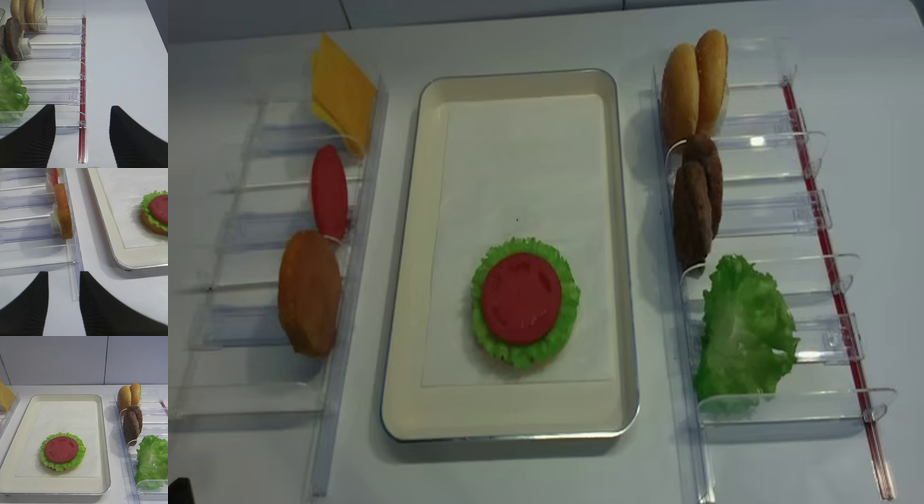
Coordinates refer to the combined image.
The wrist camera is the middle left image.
**Question:** How much reach is still needed along the approach axis to get level with the tomato slice at x=163, y=204? No need to be exact. Use a full sentence.
**Answer:** Only counting the approach direction, the tomato slice at x=163, y=204 is forward of the fingertip plane by 244 millimetres.

**Question:** In the gripper's own frame, what is the left/right and up/down move toward the tomato slice at x=163, y=204? No need to be exact. Use a full sentence.
**Answer:** The horizontal and vertical correction to target the tomato slice at x=163, y=204 is 201 millimetres to the right and 17 millimetres up.

